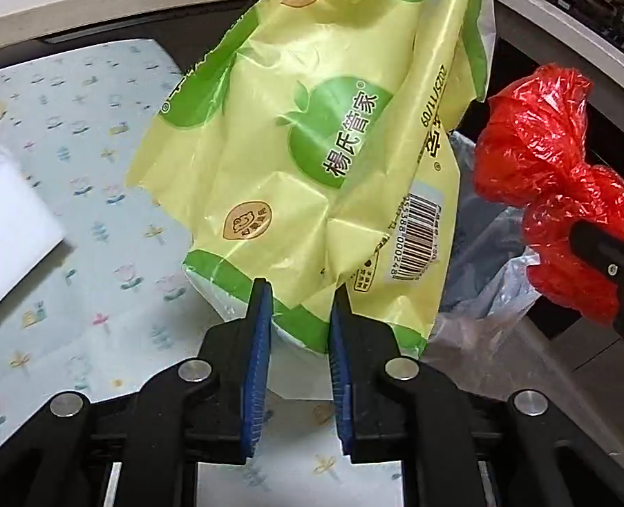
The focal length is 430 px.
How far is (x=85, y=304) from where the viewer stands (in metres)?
0.251

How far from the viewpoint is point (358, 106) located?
12.7 cm

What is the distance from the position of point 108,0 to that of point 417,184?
1.539ft

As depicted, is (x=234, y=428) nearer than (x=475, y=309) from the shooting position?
Yes

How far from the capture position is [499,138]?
0.199 metres

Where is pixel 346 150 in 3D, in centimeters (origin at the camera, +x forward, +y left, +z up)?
(12.7, -1.1, 3.1)

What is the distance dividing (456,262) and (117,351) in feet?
1.301

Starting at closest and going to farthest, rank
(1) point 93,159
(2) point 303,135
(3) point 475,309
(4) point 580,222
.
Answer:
(2) point 303,135, (4) point 580,222, (1) point 93,159, (3) point 475,309

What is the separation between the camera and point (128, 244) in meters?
0.284

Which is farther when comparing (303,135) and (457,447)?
(303,135)

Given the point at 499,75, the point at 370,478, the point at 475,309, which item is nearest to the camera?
the point at 370,478

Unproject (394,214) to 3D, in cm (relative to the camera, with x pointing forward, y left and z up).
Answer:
(11.4, -2.3, 1.0)

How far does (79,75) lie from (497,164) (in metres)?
0.424

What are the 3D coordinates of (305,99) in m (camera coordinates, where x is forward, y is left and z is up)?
(0.129, 0.002, 0.049)

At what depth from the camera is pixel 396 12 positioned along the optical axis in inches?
4.92

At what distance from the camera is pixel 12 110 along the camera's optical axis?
33.7 centimetres

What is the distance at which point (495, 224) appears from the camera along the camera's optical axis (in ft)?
1.412

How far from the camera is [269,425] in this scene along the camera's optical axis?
23.4 cm

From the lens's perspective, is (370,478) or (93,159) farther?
(93,159)

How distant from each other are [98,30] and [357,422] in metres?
0.536

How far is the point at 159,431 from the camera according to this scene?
6.4 cm

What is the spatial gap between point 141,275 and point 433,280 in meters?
0.198

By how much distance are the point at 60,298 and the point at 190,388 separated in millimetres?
226
